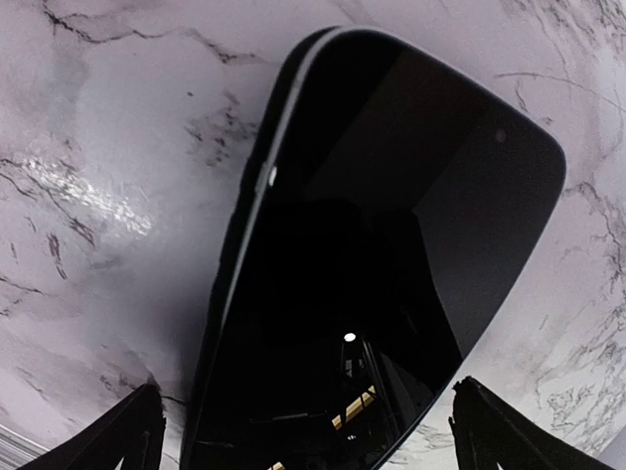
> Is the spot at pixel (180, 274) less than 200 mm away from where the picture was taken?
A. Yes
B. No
A
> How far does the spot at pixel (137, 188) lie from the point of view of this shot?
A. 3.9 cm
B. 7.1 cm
B
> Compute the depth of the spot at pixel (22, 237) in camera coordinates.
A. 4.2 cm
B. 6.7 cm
B
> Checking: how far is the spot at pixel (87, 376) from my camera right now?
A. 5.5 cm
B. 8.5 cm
B
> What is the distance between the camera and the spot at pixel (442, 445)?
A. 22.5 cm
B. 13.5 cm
B
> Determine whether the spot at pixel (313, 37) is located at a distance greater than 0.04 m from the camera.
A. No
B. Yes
B
